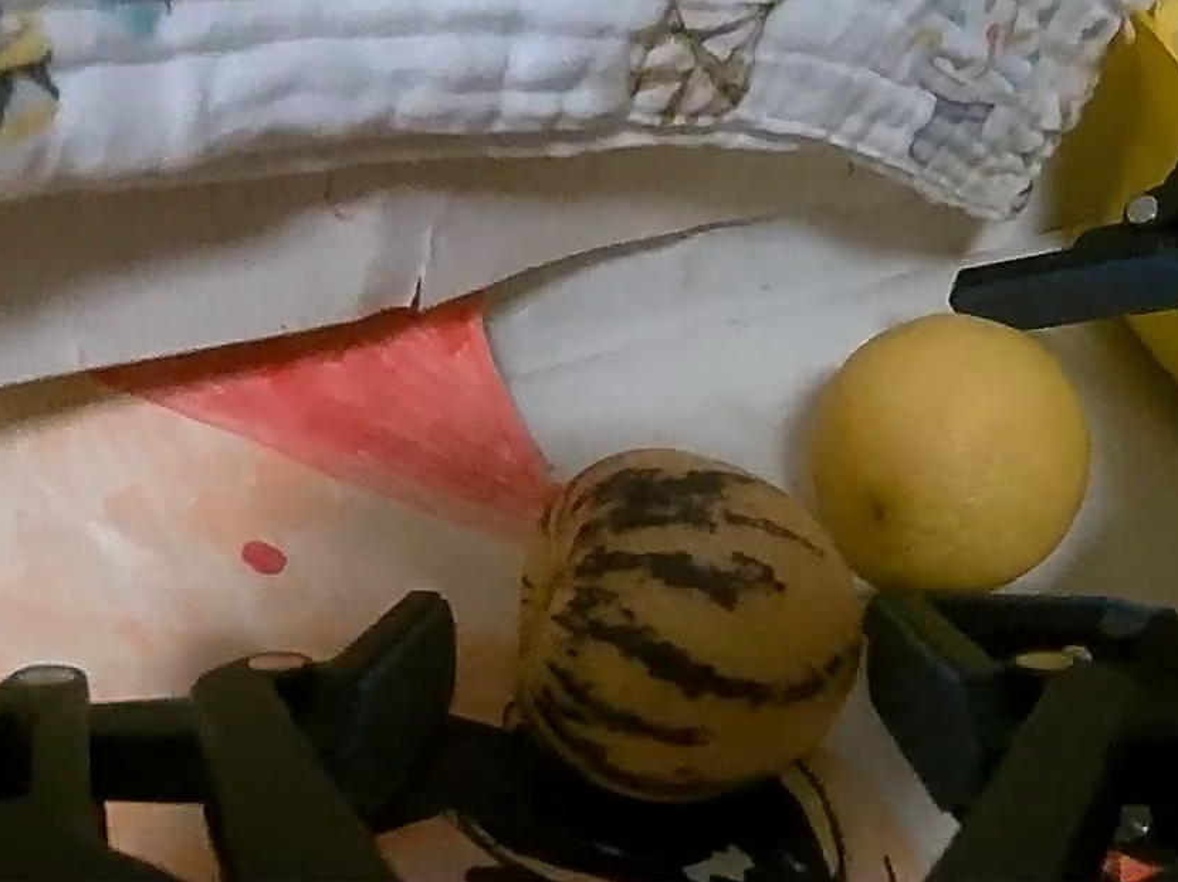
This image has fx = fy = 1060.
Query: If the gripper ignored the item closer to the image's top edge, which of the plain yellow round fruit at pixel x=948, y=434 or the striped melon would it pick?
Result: the striped melon
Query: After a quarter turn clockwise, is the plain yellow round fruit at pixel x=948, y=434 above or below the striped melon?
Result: below
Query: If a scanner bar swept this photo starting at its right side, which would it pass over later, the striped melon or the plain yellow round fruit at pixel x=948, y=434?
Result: the striped melon
